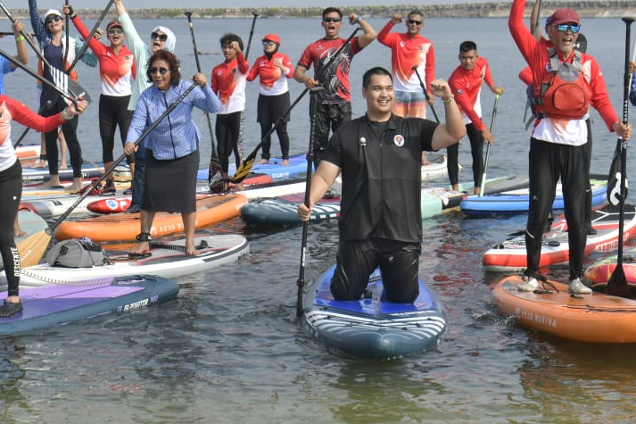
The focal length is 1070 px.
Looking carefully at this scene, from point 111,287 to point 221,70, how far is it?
567 cm

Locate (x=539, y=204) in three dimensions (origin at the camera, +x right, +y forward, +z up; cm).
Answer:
(164, 787, 5)

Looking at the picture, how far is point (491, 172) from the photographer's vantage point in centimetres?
1709

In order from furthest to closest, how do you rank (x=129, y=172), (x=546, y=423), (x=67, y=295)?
(x=129, y=172)
(x=67, y=295)
(x=546, y=423)

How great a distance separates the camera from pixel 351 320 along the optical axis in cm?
723

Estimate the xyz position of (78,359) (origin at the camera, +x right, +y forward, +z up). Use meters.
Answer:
(-1.65, 7.48, -1.02)

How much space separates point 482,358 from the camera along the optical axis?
24.4 feet

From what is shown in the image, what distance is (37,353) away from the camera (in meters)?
7.58

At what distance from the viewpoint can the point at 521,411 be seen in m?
6.42

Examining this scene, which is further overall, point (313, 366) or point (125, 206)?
point (125, 206)

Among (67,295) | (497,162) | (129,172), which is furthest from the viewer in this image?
(497,162)

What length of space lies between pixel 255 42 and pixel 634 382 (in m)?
74.5

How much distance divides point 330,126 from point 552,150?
479 centimetres

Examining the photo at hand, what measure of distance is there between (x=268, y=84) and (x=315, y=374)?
27.0ft

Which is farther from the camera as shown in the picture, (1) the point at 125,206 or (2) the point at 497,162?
(2) the point at 497,162

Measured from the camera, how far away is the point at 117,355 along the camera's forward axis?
758 cm

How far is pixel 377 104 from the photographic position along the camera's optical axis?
7238 mm

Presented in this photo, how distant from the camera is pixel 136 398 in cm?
671

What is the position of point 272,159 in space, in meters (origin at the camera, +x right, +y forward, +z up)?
(-0.66, 15.60, 0.76)

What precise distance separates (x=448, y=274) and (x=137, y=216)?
136 inches

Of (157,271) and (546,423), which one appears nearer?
(546,423)

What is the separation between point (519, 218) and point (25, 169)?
707 centimetres

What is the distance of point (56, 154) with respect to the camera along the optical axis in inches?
522
